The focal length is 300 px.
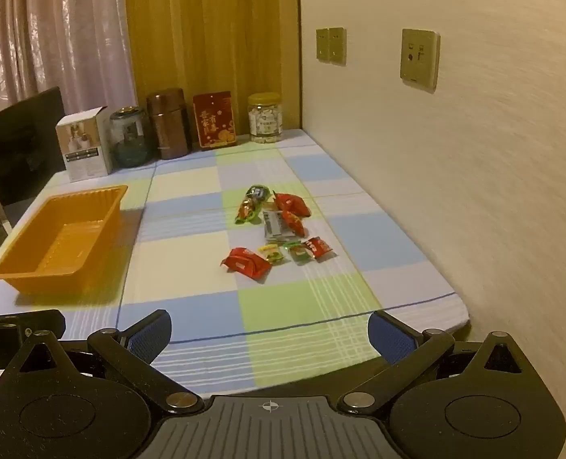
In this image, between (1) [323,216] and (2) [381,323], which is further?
(1) [323,216]

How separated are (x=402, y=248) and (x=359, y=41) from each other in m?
0.406

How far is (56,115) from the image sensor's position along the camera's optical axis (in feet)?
2.911

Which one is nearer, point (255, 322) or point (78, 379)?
point (78, 379)

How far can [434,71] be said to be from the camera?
33.8 cm

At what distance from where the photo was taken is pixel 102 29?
45.73 inches

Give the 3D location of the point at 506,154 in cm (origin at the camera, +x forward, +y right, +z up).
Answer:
(26.3, 25.0, 8.6)

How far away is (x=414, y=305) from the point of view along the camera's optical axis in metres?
0.366

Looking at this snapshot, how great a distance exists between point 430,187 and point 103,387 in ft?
1.508

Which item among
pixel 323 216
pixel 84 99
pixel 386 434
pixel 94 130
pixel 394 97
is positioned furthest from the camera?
pixel 84 99

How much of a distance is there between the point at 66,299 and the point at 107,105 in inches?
59.23

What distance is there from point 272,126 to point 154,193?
38.7 centimetres

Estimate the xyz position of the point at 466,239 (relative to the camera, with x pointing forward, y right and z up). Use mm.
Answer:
(354, 247, -11)

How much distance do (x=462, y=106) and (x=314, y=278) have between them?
309 millimetres

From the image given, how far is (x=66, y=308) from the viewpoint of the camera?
1.189 feet

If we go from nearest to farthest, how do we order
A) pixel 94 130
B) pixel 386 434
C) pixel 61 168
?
pixel 386 434
pixel 94 130
pixel 61 168

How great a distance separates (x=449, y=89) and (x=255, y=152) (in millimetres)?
560

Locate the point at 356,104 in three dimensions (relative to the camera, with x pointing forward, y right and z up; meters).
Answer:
(0.590, 0.156, 0.264)

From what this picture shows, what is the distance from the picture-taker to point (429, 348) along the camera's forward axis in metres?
0.077

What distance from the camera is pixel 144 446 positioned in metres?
0.039

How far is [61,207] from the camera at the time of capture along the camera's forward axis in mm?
528

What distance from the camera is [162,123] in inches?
29.32

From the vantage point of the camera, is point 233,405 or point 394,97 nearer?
point 233,405
